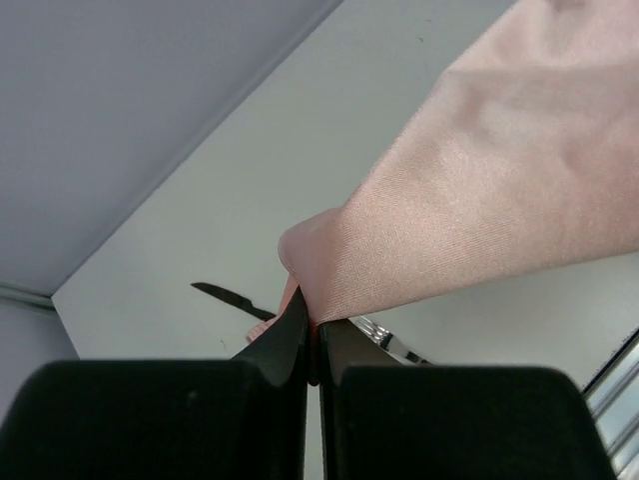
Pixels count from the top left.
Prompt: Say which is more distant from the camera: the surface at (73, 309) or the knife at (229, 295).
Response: The surface at (73, 309), it's more distant.

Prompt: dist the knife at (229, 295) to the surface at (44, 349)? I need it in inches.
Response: About 13.9 in apart.

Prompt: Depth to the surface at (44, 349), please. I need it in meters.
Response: 0.666 m from the camera.

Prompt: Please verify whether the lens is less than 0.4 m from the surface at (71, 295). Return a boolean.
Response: false

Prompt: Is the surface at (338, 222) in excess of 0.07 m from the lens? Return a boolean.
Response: true

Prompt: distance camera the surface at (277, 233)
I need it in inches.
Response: About 24.5 in from the camera.

